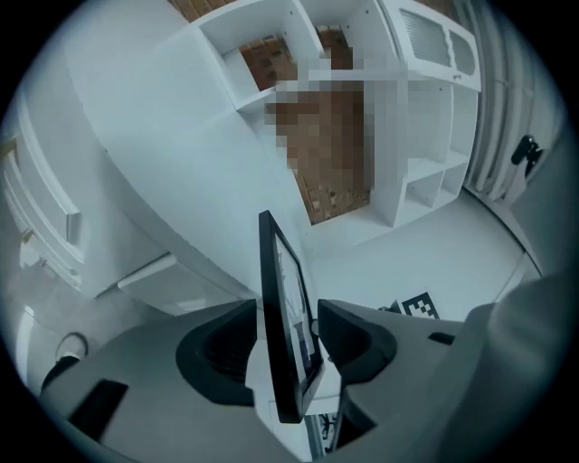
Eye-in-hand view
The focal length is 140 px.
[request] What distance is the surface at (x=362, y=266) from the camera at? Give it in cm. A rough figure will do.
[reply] 64 cm
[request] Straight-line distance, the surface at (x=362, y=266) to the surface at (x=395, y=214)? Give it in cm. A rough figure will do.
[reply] 32 cm
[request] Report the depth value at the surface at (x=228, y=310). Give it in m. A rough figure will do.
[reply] 0.07 m
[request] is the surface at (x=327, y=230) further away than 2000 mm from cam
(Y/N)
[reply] N
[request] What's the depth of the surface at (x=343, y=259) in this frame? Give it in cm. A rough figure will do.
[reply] 69 cm
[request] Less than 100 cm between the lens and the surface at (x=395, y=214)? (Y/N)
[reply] Y
